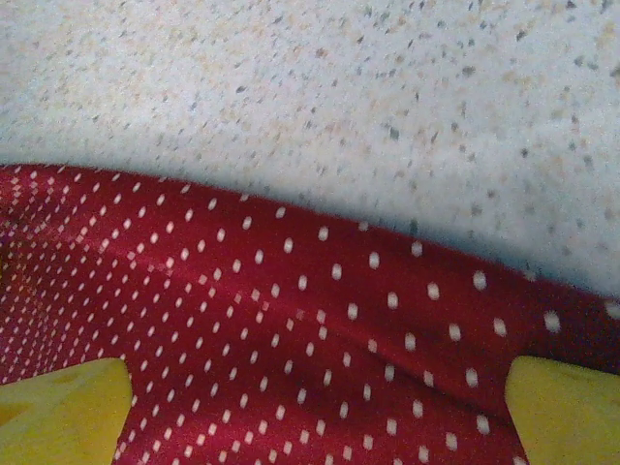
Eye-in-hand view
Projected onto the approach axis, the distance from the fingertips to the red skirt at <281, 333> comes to 4.2 cm.
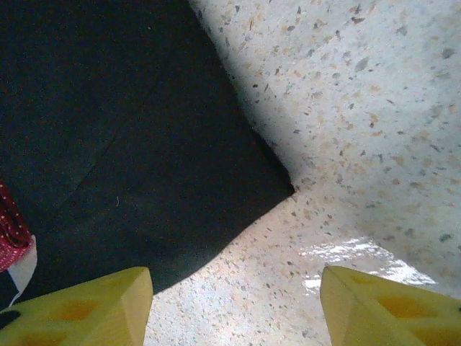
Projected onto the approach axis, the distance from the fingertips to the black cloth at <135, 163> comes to 8.6 cm.
